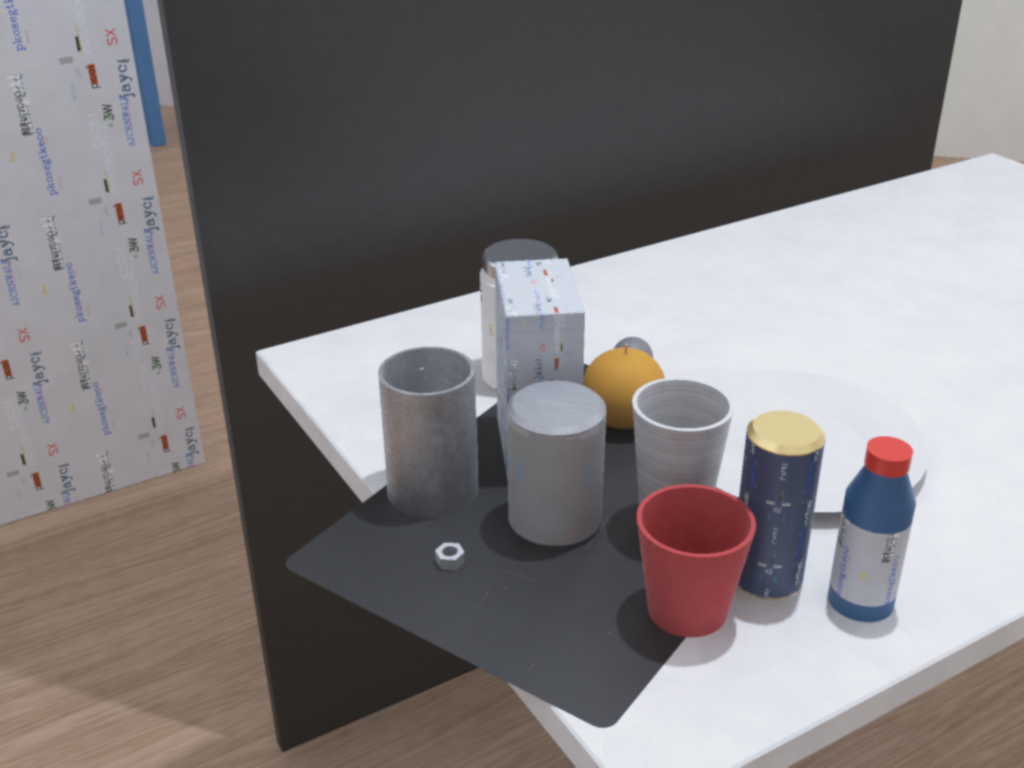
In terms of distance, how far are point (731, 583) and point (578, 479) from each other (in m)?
0.140

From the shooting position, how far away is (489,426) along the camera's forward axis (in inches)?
40.84

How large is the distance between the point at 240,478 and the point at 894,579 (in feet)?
2.626

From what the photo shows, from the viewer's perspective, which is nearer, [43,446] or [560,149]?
[560,149]

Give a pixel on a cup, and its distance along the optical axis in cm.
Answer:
(678, 446), 83.5 cm

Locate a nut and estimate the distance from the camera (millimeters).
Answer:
(450, 556), 866 millimeters

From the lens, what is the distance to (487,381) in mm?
1088

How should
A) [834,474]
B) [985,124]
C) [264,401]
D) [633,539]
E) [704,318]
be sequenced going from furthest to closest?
[985,124] > [264,401] > [704,318] > [834,474] > [633,539]

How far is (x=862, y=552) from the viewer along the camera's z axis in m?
0.788

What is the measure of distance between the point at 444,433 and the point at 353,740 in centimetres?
86.8

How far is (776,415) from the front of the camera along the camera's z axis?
80.1cm

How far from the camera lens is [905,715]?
1634mm

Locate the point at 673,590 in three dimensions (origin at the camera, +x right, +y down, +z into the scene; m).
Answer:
(0.109, 0.139, 0.779)

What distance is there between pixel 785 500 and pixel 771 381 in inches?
12.04

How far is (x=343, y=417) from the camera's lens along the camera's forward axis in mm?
1053

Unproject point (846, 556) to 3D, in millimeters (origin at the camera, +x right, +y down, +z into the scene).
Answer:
(232, 119, 800)

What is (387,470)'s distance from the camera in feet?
3.041

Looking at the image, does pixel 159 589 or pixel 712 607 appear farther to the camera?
pixel 159 589

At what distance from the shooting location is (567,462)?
0.846 metres
